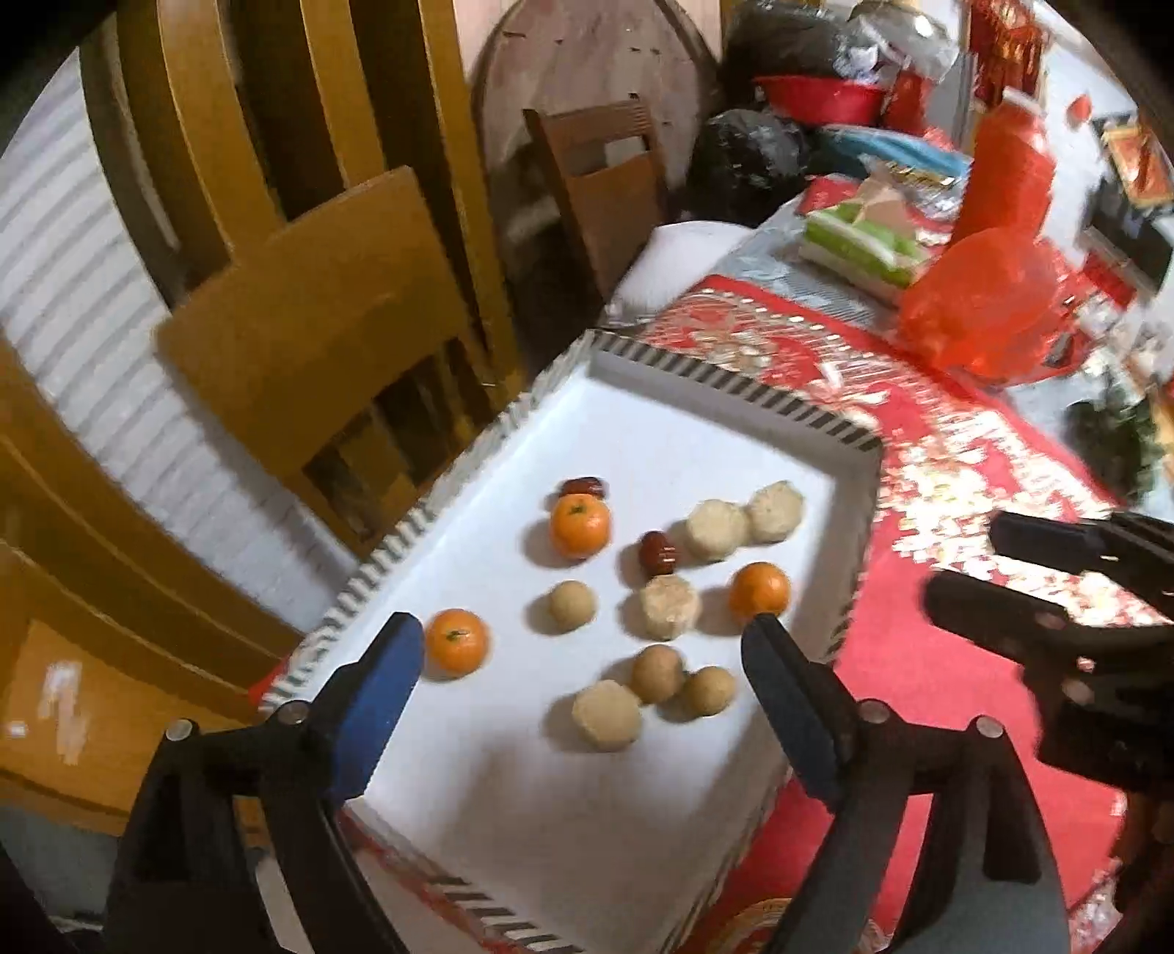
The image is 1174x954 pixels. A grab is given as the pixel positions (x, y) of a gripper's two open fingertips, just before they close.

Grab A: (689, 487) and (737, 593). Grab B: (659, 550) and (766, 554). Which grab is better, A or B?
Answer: A

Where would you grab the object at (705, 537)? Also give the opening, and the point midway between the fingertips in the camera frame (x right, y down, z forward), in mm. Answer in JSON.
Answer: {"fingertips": [[668, 522], [757, 553]], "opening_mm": 55, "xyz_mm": [73, 25, 246]}

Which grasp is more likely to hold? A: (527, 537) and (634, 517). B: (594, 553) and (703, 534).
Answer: A

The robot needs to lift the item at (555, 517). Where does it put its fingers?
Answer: [[535, 536], [631, 536]]

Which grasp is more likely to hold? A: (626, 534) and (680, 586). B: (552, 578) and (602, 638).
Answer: B

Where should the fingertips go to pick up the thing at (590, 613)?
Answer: [[532, 620], [617, 601]]

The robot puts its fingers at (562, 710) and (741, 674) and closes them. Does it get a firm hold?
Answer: Yes

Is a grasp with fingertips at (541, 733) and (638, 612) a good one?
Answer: No

